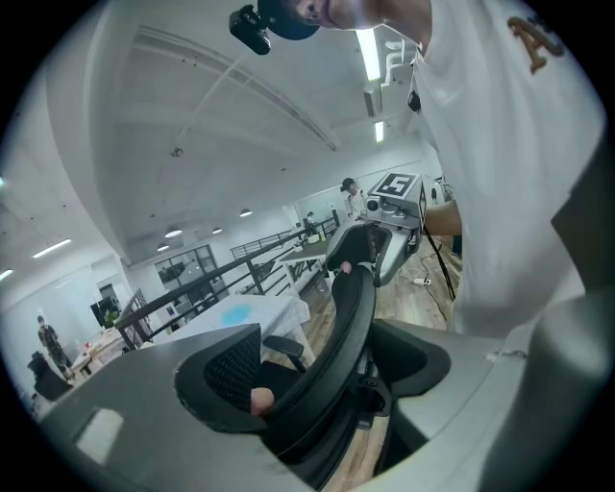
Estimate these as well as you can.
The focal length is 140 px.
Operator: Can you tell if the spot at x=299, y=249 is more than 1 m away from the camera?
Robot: yes
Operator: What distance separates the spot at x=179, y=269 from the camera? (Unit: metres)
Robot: I'd estimate 4.714 m.
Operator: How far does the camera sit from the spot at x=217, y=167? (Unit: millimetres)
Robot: I'd say 3088 mm.
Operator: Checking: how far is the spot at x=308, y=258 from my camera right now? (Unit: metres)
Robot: Roughly 1.881 m from the viewpoint.
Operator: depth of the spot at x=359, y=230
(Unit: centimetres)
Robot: Estimated at 23.3 cm.
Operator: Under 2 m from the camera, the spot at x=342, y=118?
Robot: no
